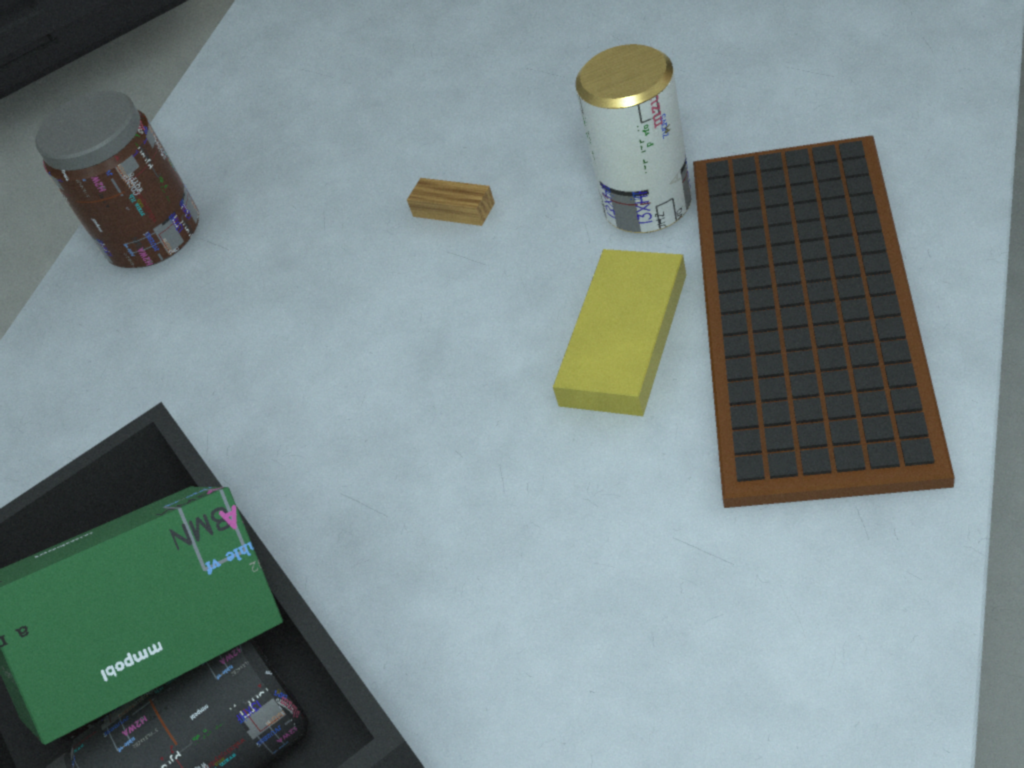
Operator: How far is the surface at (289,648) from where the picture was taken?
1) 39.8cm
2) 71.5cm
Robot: 2)
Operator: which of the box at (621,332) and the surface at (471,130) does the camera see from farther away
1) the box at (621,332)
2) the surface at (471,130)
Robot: 2)
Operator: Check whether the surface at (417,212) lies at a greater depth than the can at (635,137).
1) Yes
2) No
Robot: 1)
